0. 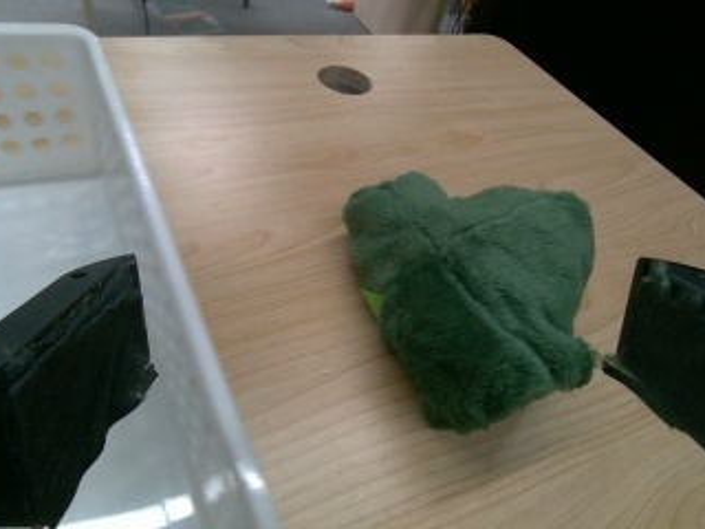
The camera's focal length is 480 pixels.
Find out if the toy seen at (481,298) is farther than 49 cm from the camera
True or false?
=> False
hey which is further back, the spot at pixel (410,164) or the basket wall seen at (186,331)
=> spot at pixel (410,164)
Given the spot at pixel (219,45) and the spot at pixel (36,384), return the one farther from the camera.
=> spot at pixel (219,45)
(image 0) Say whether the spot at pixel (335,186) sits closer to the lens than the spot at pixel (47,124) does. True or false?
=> False
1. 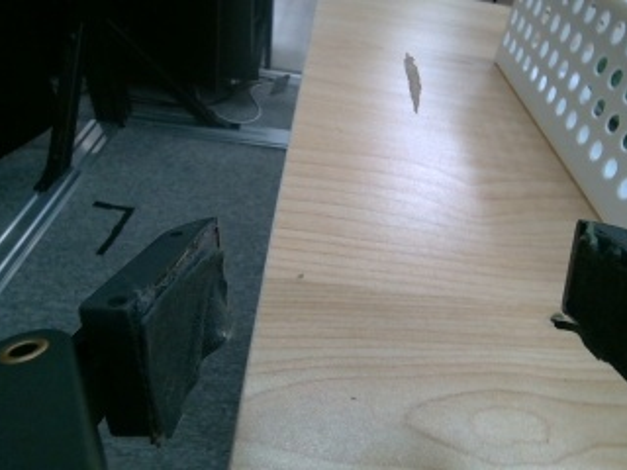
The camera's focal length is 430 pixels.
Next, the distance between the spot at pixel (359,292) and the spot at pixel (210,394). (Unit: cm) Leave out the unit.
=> 69.8
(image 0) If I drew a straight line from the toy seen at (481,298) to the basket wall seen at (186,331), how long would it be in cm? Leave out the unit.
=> 12.1
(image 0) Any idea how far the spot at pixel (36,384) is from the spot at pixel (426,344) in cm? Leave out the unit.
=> 16.6
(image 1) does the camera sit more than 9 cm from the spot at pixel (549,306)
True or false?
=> True
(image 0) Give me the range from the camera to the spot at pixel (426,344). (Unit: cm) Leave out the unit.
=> 20.7
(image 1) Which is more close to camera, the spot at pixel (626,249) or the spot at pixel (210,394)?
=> spot at pixel (626,249)
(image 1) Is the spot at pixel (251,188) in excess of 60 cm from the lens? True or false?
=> True
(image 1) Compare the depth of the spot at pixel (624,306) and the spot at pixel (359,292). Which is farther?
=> spot at pixel (359,292)
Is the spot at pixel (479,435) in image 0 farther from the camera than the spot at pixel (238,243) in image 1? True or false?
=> False
